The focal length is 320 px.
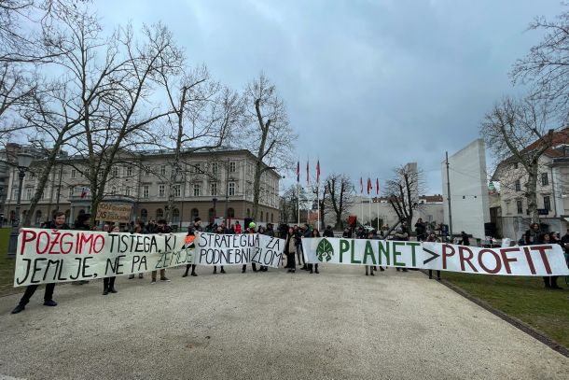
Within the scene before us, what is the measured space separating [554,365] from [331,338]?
308 centimetres

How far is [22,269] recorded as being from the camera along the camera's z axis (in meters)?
6.73

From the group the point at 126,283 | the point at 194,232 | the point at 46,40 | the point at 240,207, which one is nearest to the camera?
the point at 46,40

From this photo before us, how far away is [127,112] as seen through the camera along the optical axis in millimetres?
17406

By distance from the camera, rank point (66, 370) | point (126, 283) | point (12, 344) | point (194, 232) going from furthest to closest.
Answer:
point (194, 232) → point (126, 283) → point (12, 344) → point (66, 370)

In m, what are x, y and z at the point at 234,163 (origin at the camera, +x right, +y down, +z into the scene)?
(-10.76, -5.63, 68.81)

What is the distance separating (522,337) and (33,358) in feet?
25.1

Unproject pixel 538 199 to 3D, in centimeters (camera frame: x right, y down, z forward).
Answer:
(4003, 147, 5025)

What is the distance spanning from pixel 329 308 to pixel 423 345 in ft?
7.88

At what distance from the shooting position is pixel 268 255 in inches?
525

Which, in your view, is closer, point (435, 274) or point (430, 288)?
point (430, 288)

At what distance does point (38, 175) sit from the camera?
781 inches

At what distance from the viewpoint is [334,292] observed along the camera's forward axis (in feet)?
29.2

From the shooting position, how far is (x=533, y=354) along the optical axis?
4.80 metres

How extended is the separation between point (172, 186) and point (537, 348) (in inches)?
786

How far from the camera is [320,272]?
1333 centimetres

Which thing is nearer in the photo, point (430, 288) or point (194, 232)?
point (430, 288)

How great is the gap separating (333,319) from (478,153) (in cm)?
2440

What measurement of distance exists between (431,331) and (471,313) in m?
2.17

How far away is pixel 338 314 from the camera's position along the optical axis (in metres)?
6.66

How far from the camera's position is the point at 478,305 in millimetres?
8031

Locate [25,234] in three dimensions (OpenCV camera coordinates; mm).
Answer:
(-5586, 966, 6887)

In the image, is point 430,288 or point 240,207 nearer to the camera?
point 430,288
